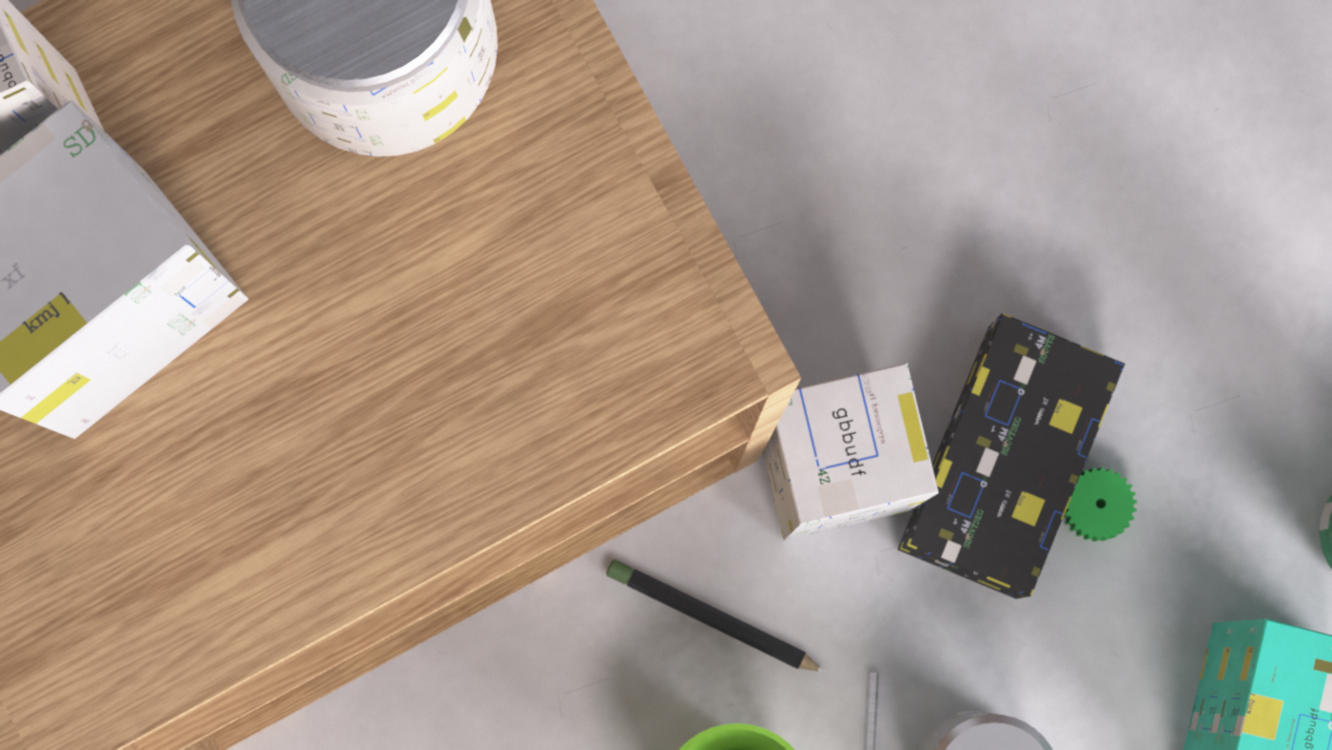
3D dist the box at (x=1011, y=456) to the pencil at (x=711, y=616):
0.6 ft.
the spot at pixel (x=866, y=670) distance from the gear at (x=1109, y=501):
0.5 ft.
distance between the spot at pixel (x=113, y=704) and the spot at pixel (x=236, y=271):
0.6 ft.
